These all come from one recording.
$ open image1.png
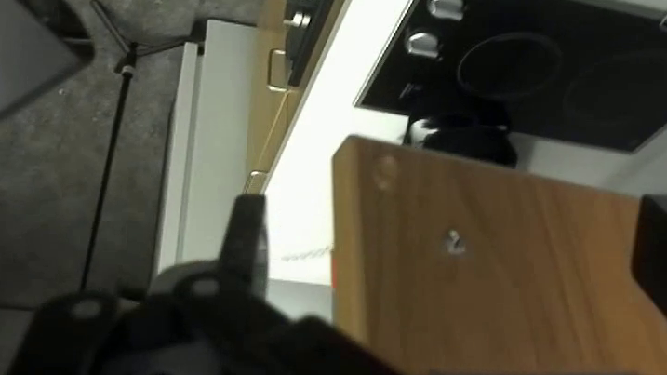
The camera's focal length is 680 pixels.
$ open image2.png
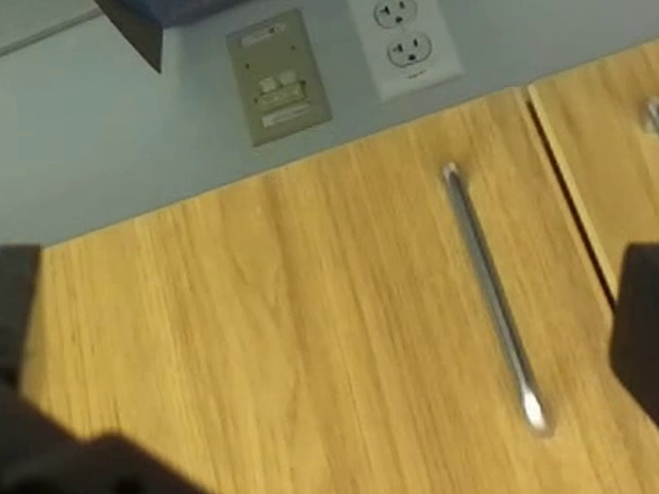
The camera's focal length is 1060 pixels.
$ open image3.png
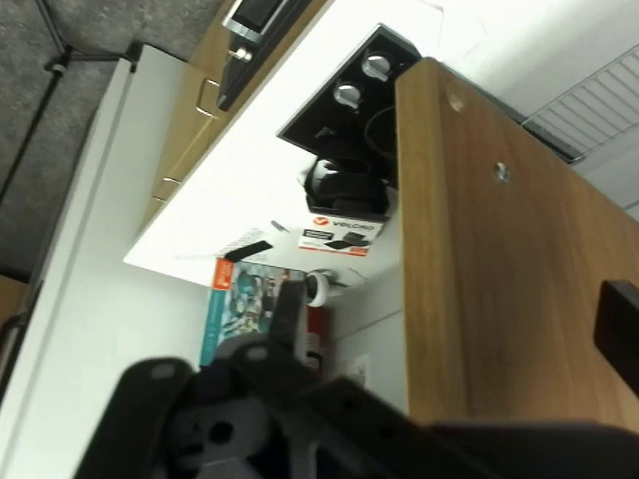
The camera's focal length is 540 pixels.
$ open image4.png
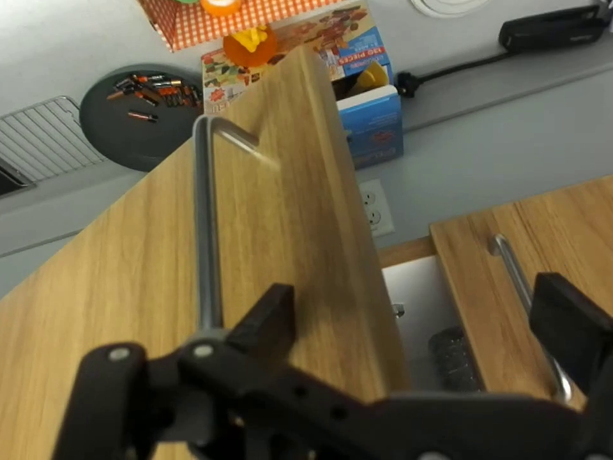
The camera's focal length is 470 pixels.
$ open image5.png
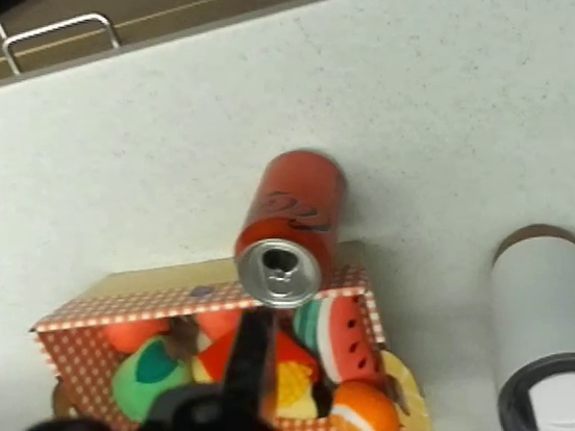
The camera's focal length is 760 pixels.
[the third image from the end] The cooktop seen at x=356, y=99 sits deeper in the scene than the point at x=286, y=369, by 0.79 m.
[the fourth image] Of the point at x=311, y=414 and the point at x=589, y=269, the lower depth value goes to the point at x=311, y=414.
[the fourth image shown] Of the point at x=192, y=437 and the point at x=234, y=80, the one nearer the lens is the point at x=192, y=437.
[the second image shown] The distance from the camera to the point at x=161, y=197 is 0.93 m.
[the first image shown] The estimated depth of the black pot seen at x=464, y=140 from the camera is 1.07 m.
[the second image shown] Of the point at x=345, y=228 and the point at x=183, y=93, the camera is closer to the point at x=345, y=228.
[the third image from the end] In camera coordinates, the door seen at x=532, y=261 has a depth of 0.19 m.
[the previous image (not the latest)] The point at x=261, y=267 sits 0.18 m from the camera.
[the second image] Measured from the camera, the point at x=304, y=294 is 0.46 m away.
